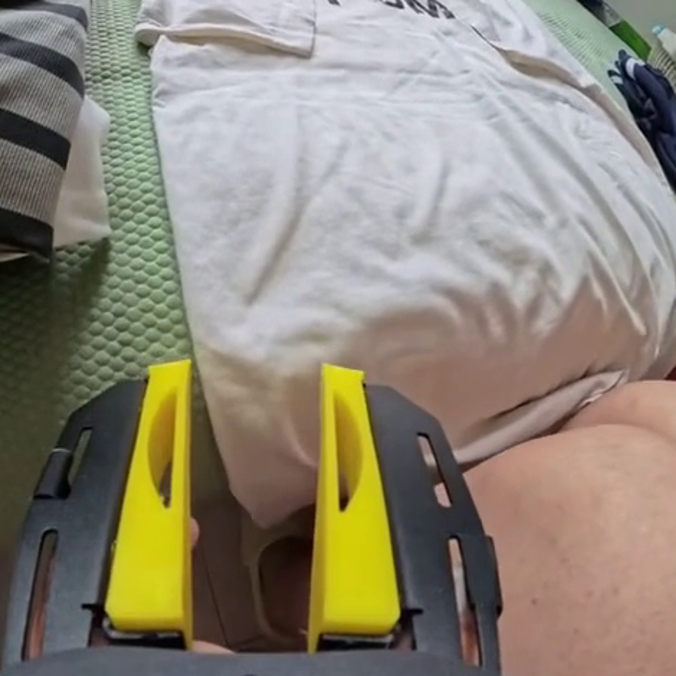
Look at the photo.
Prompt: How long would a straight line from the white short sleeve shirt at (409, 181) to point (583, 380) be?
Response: The vector from the white short sleeve shirt at (409, 181) to point (583, 380) has a length of 10.3 in.

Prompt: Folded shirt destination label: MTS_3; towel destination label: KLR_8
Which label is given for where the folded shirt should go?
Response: MTS_3

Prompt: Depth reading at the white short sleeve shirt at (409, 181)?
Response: The white short sleeve shirt at (409, 181) sits 11.4 in from the camera.

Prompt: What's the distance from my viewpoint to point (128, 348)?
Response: From the lens, point (128, 348) is about 8.1 in away.

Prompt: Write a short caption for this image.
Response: Gripper beside a laid-out T-shirt

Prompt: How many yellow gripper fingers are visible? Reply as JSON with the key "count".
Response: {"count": 2}

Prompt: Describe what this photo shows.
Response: A white T-shirt with dark lettering near the top is laid out on a green, bumpy-textured surface. A black gripper with yellow fingers reaches in from the bottom, and part of a person's bare leg is visible at the right. A grey and black striped cloth lies at the upper left, and some dark blue fabric is at the upper right.

